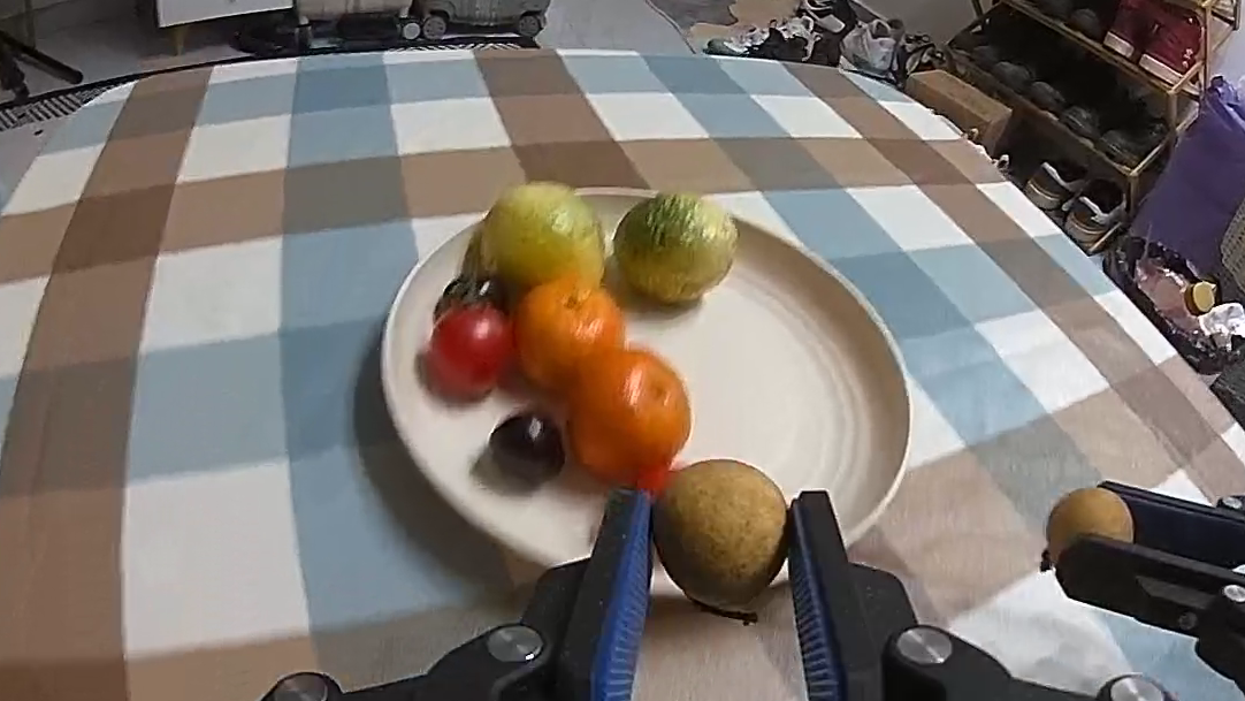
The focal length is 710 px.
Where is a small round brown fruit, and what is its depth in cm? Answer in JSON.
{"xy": [717, 543], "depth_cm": 11.5}
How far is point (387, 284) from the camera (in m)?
0.284
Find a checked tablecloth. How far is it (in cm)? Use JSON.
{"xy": [162, 411], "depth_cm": 20.4}
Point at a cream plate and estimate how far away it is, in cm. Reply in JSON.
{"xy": [817, 365], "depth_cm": 30.6}
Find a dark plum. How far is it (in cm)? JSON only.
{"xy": [525, 442], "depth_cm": 21.7}
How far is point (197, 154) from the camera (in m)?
0.315
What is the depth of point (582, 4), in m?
1.967
